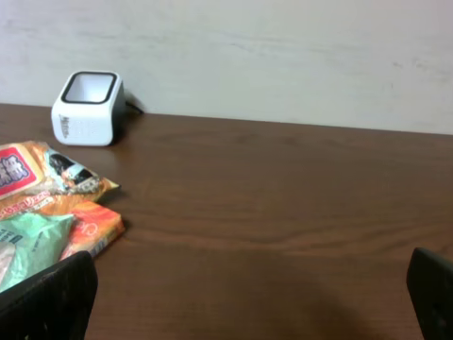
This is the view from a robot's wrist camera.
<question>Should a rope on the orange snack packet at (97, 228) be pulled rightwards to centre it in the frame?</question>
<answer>yes</answer>
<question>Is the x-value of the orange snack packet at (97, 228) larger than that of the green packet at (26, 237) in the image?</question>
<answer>yes</answer>
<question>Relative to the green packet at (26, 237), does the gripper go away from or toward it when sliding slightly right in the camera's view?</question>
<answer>away from</answer>
